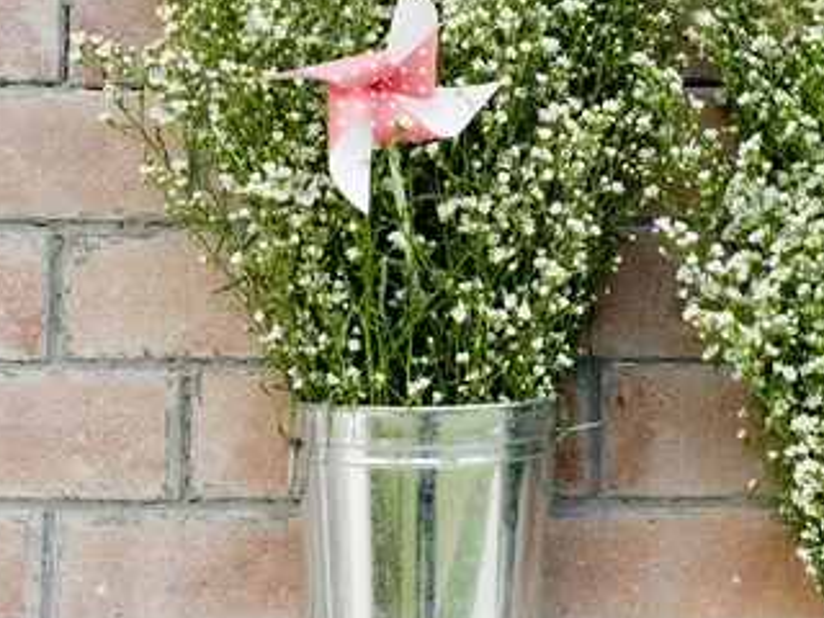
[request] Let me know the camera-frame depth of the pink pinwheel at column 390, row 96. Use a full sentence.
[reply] The z-distance from the camera to the pink pinwheel at column 390, row 96 is 127.6 centimetres.
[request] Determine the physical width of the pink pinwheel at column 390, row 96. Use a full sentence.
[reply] The true width of the pink pinwheel at column 390, row 96 is 9.9 centimetres.
